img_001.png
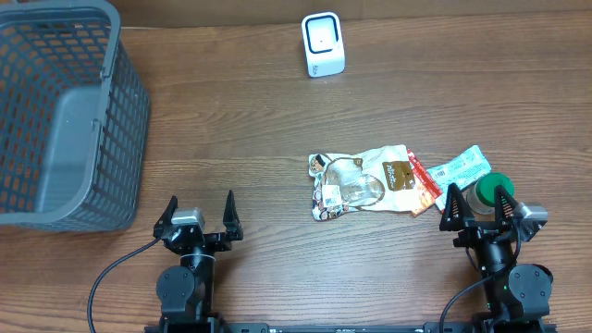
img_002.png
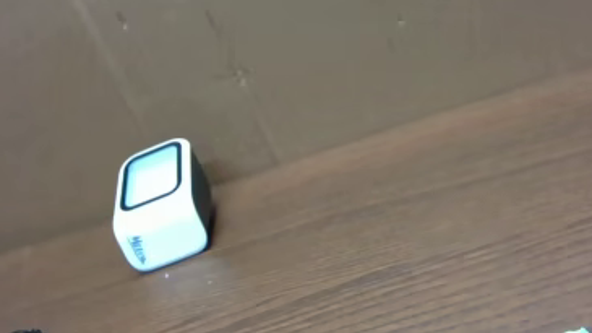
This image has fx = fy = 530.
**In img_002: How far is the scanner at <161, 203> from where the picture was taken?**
0.525 m

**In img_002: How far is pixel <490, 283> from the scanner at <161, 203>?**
0.321 m

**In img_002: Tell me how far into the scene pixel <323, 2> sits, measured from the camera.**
0.568 m

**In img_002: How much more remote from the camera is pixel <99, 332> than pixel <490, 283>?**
0.139 m

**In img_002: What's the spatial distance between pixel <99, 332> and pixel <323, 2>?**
0.399 m

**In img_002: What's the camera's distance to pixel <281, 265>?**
0.462 m

